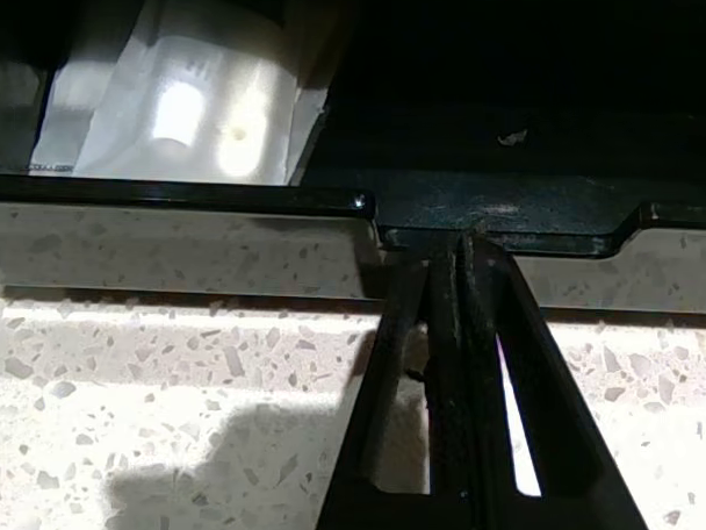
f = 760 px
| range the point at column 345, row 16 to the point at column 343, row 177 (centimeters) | 3.5 |
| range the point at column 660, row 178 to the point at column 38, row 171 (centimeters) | 13.8 |
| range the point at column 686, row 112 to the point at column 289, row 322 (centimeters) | 10.5 |
